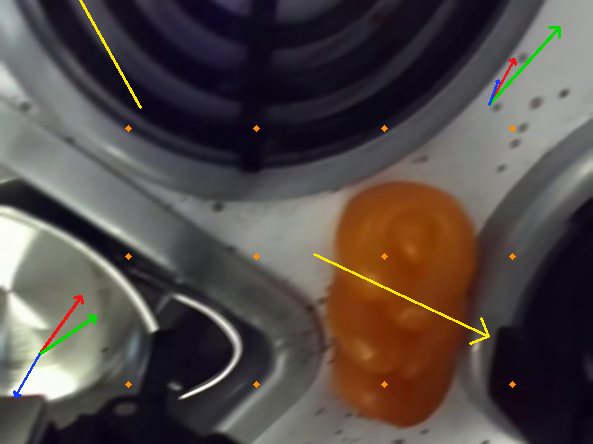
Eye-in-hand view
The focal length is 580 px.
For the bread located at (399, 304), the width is 3.7 cm.
